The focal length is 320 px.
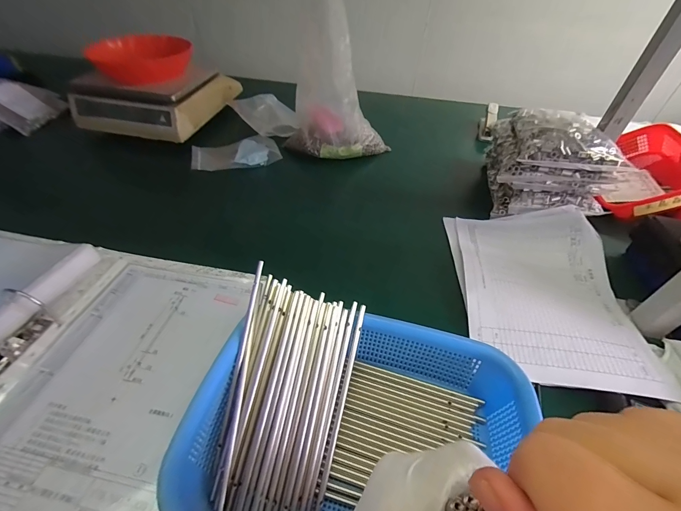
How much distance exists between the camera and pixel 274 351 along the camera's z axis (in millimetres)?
316

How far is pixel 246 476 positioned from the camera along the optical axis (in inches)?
10.66

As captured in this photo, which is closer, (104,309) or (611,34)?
(104,309)

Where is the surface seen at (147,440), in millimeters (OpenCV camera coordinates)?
(-181, 174, 298)

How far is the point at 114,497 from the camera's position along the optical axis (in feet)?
0.873

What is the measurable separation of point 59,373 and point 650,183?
91.9cm

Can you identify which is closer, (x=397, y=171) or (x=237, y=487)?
(x=237, y=487)

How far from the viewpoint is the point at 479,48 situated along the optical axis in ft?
4.593

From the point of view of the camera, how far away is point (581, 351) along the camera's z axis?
373 millimetres

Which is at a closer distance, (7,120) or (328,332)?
(328,332)

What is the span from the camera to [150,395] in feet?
1.067

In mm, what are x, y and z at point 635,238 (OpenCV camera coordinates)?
(449, -25, 483)

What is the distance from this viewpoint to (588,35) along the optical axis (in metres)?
1.309

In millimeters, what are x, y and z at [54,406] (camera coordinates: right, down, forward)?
(-281, 148, 312)

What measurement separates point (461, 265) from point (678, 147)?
1.561 feet

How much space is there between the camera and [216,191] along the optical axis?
0.641m

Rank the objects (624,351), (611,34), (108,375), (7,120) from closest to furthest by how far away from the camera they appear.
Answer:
1. (108,375)
2. (624,351)
3. (7,120)
4. (611,34)

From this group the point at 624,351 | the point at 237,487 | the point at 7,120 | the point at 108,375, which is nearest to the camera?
the point at 237,487

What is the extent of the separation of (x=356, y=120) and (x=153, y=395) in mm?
574

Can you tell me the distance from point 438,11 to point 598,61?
0.715m

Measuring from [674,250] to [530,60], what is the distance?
1.387m

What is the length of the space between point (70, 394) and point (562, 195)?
717mm

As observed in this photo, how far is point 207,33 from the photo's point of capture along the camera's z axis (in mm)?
1240
